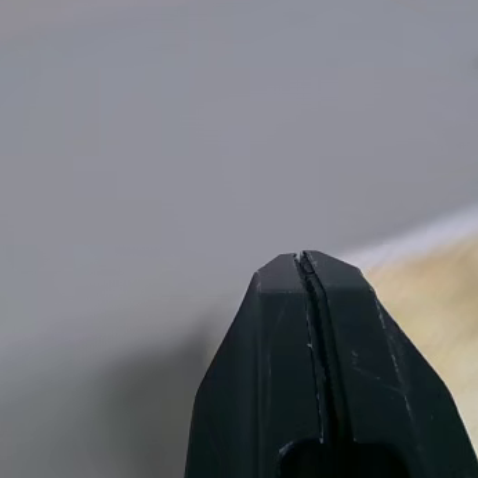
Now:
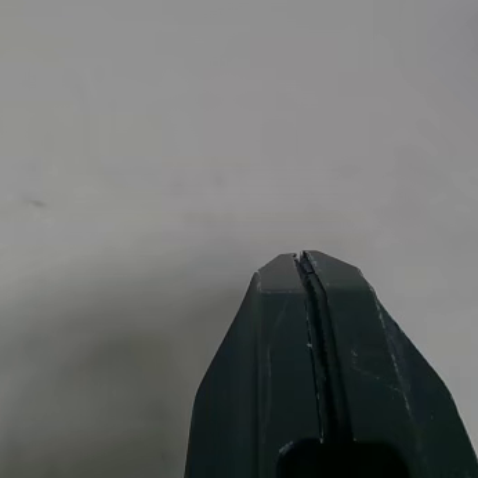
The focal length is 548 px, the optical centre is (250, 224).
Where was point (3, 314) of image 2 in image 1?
out of view
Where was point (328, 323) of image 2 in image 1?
on the gripper
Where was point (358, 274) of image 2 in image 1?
on the gripper
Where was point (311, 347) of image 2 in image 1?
on the gripper
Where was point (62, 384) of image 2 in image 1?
out of view
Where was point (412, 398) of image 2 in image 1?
on the gripper
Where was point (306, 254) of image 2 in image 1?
on the gripper
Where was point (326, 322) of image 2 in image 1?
on the gripper
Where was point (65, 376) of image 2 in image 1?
out of view
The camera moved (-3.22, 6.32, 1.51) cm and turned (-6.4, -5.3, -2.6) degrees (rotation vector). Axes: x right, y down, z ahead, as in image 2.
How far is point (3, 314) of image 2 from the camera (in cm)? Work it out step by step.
Same point in image 1: out of view, so can't triangulate
Estimated depth ≈ 13.2 cm
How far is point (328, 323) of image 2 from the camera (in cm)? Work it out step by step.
Same point in image 1: it moves with the camera, so can't triangulate
Estimated depth ≈ 7.0 cm
